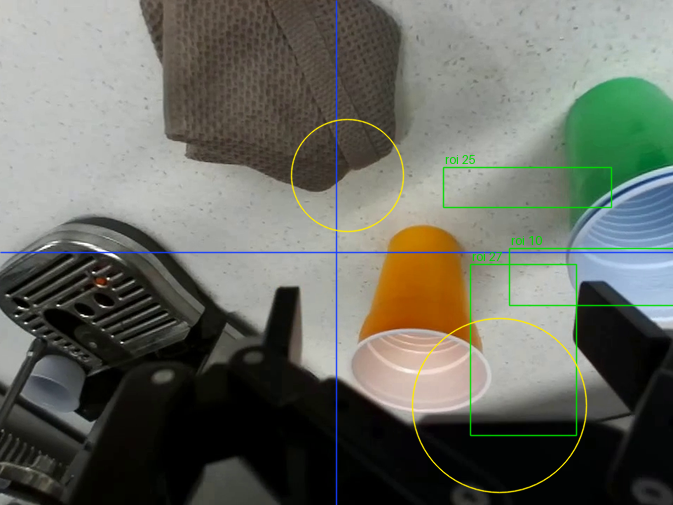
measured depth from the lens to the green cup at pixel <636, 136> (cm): 24.4
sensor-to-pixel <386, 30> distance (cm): 28.2
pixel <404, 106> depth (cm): 33.5
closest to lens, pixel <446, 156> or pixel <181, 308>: pixel <446, 156>
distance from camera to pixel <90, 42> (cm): 33.2
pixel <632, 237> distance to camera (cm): 26.7
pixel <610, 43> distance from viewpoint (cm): 29.0
